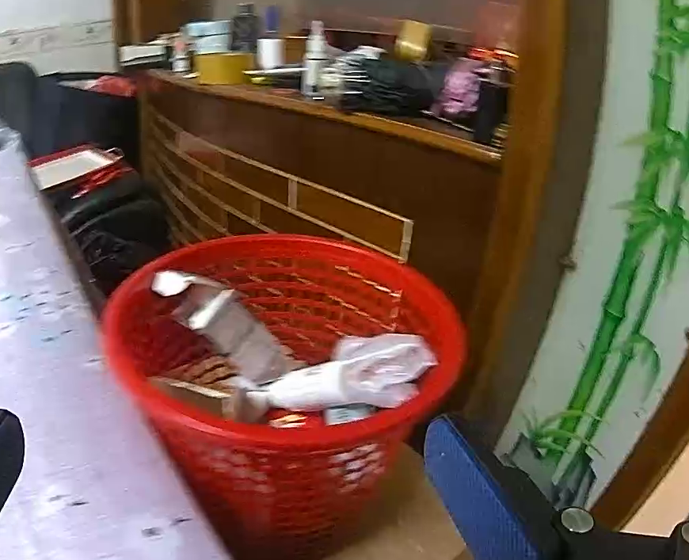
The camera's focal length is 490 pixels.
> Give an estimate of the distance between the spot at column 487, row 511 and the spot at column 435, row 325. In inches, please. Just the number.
8.7
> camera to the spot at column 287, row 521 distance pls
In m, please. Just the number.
0.260
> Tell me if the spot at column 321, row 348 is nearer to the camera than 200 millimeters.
No
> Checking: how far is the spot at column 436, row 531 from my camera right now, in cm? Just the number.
35.0
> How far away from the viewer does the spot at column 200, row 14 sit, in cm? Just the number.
127.6
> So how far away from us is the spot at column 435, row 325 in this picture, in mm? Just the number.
302
